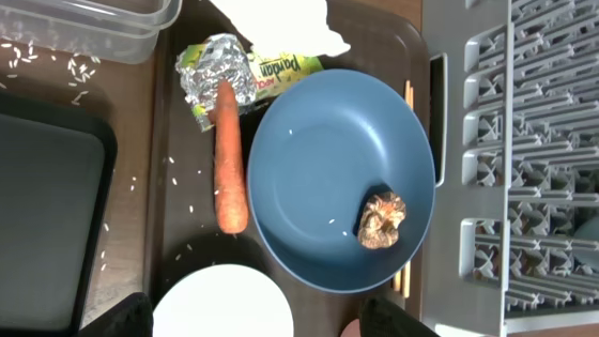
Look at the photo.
Which has less clearance from the photo's top edge, the foil or the carrot?
the foil
If this image loads line by line from the bottom up, which of the foil or the carrot appears on screen first?
the carrot
